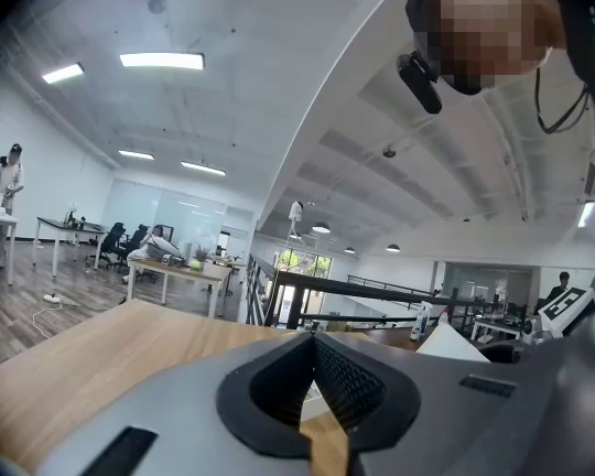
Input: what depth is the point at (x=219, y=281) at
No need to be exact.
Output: Roughly 1.5 m
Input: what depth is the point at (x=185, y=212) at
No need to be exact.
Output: Roughly 4.6 m
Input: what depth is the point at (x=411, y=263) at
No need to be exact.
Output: Roughly 5.3 m
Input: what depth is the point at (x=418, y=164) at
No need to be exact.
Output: Roughly 3.0 m
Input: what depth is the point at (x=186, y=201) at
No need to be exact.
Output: Roughly 4.7 m
